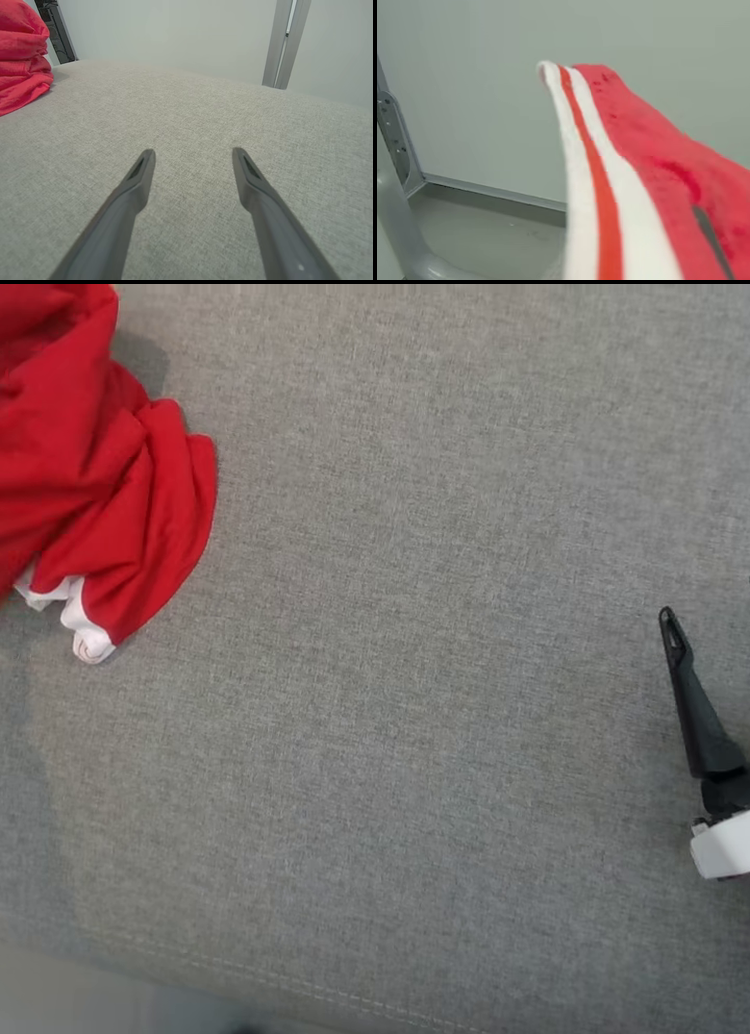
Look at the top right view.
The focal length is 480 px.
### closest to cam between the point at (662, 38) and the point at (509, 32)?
point at (662, 38)

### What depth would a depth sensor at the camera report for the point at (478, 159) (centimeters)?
88.1

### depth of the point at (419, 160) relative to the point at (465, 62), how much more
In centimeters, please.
17.6

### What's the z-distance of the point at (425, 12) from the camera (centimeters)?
77.2

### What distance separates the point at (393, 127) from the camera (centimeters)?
90.7

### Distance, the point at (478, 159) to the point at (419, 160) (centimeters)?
14.4

